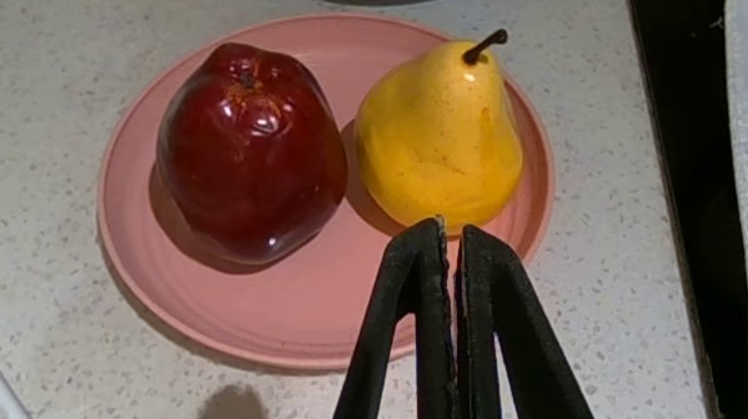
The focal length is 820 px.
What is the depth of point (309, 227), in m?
0.337
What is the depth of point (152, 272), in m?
0.354
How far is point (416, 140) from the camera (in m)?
0.324
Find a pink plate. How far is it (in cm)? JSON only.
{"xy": [310, 314], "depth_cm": 35.1}
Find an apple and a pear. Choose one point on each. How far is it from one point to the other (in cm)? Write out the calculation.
Apple: pixel (249, 152), depth ≈ 30.1 cm
Pear: pixel (442, 134), depth ≈ 31.8 cm
Offset in the image plane ≈ 7.4 cm
Depth offset = 31.8 - 30.1 = 1.7 cm
Distance = sqrt(offset in the image plane^2 + depth offset^2) = sqrt(7.4^2 + 1.7^2) = 7.6 cm
